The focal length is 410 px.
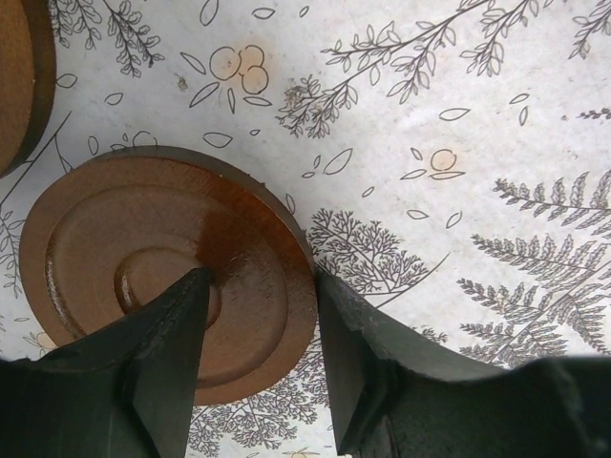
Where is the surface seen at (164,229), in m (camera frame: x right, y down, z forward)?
(-0.046, 0.000, 0.131)

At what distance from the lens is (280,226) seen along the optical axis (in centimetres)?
13.1

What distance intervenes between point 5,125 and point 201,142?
0.197ft

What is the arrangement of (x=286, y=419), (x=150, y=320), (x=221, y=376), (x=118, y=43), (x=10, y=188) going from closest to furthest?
(x=150, y=320) < (x=118, y=43) < (x=10, y=188) < (x=221, y=376) < (x=286, y=419)

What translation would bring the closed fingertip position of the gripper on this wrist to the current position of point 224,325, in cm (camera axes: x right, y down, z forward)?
(-1.6, 1.5, 0.1)

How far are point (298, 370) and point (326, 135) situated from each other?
10.0cm

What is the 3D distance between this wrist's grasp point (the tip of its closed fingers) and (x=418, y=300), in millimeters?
56

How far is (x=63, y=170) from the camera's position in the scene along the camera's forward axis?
0.133 meters

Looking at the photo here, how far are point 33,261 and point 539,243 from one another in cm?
17.5

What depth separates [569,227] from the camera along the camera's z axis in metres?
0.140

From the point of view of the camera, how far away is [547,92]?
0.121 meters

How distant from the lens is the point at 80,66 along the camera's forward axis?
118 mm

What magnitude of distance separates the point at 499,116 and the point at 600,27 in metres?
0.030

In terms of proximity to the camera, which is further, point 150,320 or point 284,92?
point 284,92

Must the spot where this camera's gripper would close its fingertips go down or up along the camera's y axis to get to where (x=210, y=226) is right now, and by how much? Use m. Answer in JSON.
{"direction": "up", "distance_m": 0.021}

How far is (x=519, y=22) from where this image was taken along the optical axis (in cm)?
11.3

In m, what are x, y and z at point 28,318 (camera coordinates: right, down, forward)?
(-0.118, 0.038, 0.164)

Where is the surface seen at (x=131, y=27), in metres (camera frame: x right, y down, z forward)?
(-0.050, -0.058, 0.113)

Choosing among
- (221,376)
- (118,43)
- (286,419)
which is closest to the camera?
(118,43)

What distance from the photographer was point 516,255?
5.72 inches

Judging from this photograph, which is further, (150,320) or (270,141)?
(270,141)

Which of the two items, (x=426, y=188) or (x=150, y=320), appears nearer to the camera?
(x=150, y=320)

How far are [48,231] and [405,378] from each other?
127 mm

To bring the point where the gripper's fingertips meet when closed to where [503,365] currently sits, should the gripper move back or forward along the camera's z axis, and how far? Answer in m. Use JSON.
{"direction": "forward", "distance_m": 0.020}

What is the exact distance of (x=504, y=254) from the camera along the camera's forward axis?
145 millimetres

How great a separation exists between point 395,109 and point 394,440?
0.300ft

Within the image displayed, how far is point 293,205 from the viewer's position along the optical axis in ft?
0.453
